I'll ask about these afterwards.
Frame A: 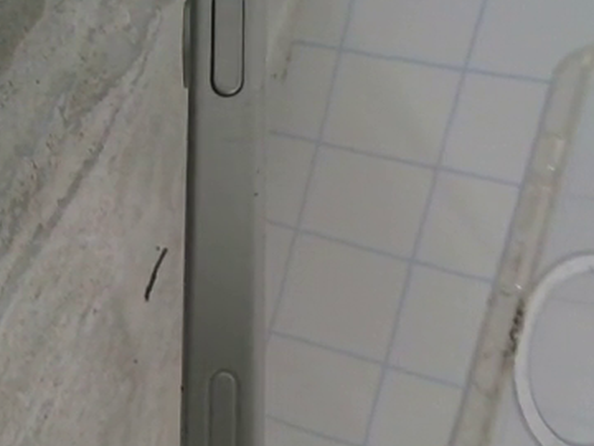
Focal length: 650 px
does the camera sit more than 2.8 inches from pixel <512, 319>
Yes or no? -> Yes
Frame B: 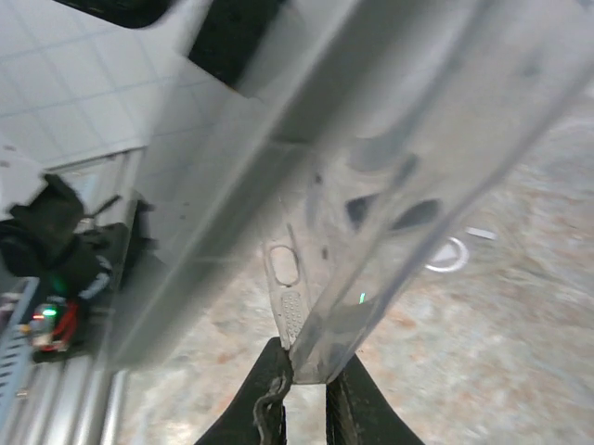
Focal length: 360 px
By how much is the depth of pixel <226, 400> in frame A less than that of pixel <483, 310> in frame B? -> 11.0 inches
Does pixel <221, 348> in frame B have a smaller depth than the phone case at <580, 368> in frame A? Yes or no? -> No
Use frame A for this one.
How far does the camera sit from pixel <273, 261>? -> 19.5 inches
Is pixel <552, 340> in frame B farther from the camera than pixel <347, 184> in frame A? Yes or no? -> No
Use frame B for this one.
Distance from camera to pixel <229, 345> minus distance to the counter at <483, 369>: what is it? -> 2.1 inches
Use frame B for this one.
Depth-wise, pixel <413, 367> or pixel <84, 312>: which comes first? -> Pixel <413, 367>
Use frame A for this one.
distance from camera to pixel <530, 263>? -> 6.3 inches
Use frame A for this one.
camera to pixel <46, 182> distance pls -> 6.8 inches
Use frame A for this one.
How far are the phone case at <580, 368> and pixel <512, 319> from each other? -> 1.1 inches
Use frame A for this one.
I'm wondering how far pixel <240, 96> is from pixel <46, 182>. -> 4.5 inches
